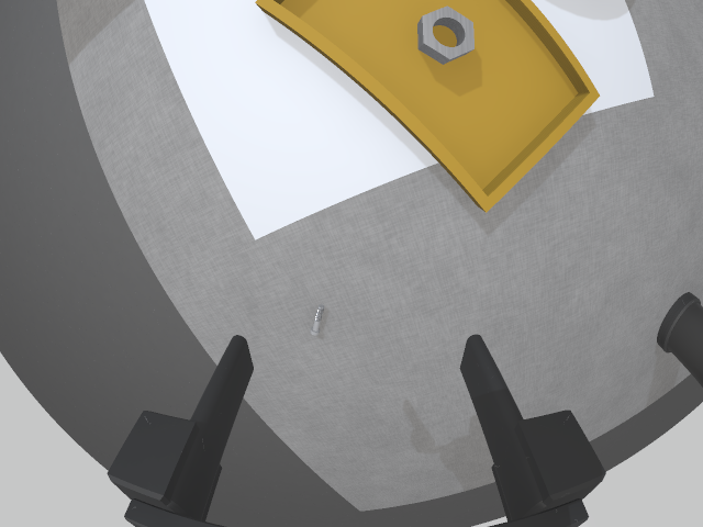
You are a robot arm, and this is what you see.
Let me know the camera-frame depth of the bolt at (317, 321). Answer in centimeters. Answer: 24.2 cm
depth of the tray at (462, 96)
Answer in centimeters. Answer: 17.1 cm
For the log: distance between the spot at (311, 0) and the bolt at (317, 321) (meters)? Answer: 0.236 m
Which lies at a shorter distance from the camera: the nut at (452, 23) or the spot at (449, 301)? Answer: The nut at (452, 23)
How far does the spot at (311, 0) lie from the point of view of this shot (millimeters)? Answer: 145 mm
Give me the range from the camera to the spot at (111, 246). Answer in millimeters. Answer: 1165 mm
